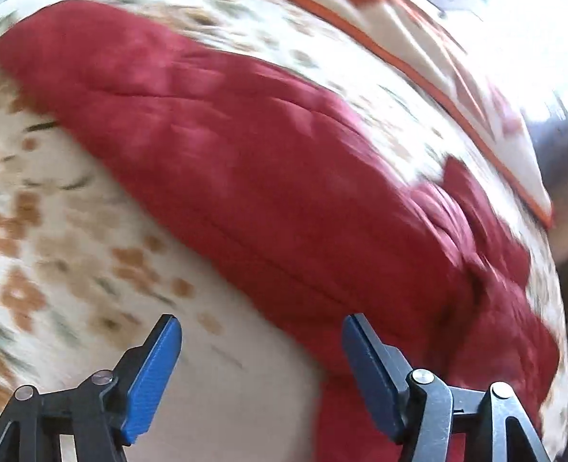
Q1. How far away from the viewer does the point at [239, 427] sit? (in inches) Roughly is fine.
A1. 5 inches.

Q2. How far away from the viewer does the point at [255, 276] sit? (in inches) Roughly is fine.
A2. 6 inches.

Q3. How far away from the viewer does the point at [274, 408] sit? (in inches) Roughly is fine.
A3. 5 inches.

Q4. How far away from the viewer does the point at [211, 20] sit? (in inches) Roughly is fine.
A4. 12 inches.

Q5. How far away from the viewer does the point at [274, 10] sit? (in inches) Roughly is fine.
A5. 17 inches.

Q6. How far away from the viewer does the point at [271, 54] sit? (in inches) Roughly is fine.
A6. 13 inches.

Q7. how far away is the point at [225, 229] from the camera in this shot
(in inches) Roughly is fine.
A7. 6 inches.

